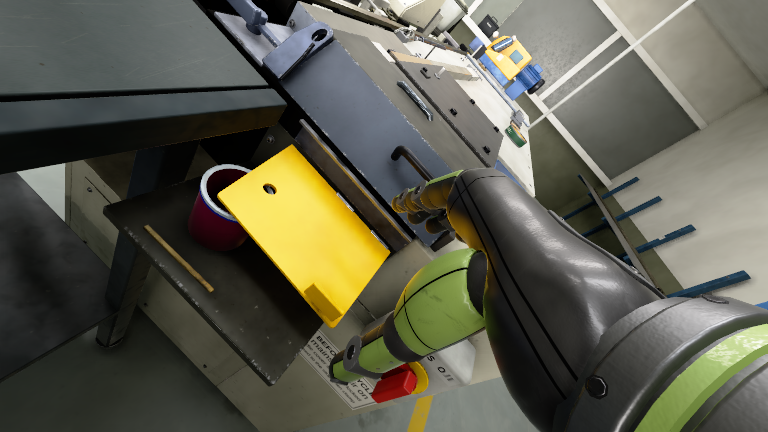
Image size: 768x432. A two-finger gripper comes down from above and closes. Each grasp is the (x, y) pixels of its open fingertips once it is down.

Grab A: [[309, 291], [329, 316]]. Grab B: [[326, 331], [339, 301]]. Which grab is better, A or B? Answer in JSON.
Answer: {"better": "B", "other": "too_narrow"}

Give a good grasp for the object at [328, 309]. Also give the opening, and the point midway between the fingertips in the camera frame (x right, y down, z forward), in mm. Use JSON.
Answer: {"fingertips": [[305, 324], [331, 285]], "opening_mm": 43, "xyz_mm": [-53, 72, 238]}

